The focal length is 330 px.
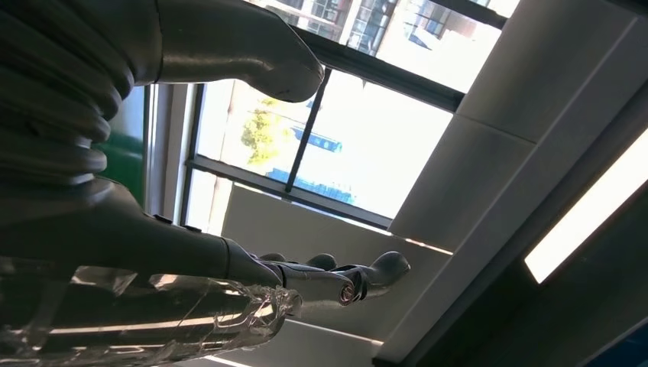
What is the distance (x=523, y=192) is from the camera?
1.940m

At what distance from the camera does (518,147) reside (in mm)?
1871

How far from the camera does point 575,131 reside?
1.747 meters

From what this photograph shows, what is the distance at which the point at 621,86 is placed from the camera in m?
1.626

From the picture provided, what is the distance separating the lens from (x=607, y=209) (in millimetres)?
1280

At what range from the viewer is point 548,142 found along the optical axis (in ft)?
5.886

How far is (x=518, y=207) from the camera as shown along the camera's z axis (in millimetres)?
1988

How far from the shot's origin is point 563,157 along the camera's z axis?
5.965 ft

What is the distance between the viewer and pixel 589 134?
1748 millimetres
